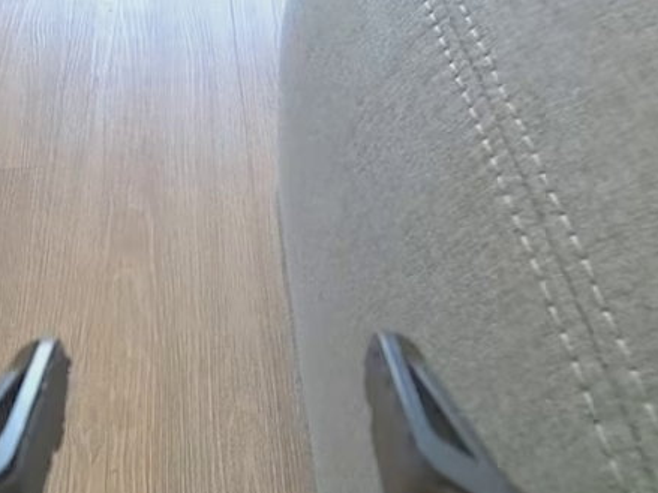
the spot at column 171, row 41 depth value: 0.79 metres.
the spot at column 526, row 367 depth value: 0.14 metres.
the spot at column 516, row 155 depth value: 0.17 metres.
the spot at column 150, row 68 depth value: 0.75 metres.
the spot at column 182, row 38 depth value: 0.79 metres.
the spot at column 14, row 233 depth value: 0.60 metres.
